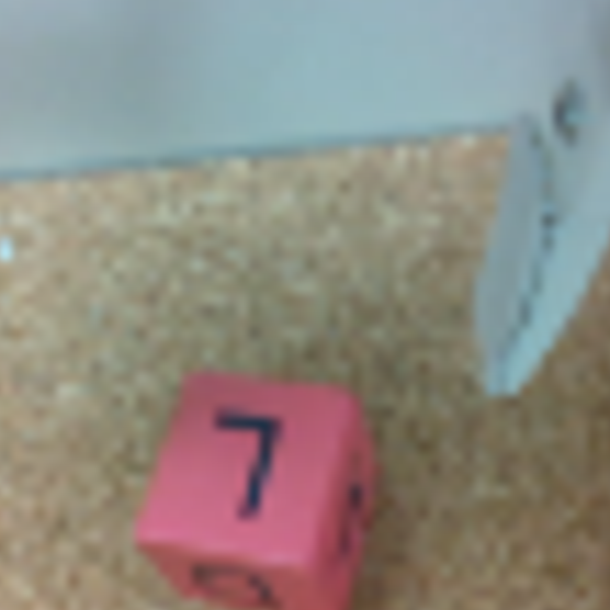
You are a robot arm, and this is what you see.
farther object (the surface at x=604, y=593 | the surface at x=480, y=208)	the surface at x=480, y=208
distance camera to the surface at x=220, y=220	0.272m
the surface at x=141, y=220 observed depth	0.276m
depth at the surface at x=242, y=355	0.253m
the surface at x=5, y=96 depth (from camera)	0.265m
